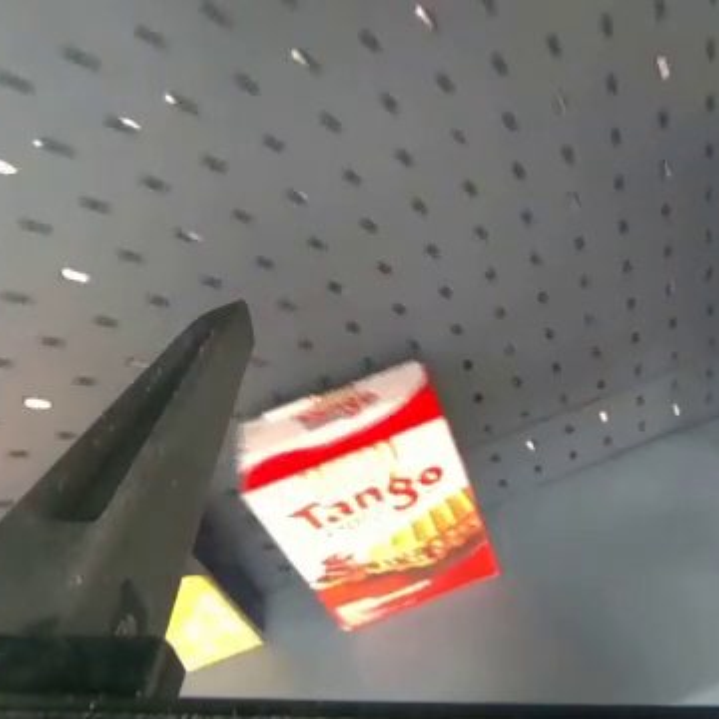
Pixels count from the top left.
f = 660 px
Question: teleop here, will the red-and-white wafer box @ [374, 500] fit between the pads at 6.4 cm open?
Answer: No.

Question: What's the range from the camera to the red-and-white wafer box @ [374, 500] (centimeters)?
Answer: The camera is 32.7 cm from the red-and-white wafer box @ [374, 500].

